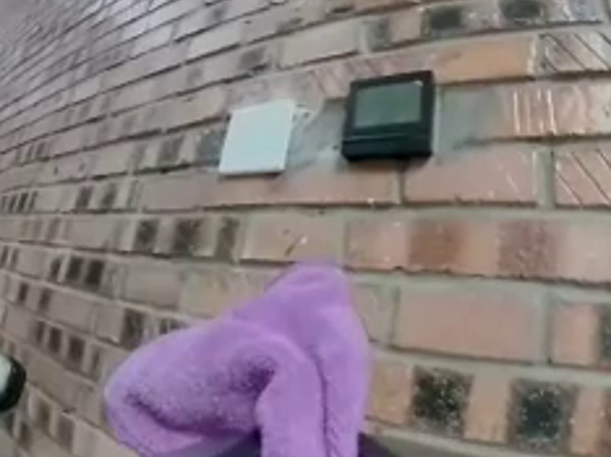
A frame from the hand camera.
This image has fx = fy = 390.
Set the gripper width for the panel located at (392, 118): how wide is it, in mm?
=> 87 millimeters.
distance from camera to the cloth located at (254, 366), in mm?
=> 107 millimeters.
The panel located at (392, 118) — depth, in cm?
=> 36.1 centimeters.
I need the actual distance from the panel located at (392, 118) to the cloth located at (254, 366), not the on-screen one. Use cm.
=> 30.9 centimeters.
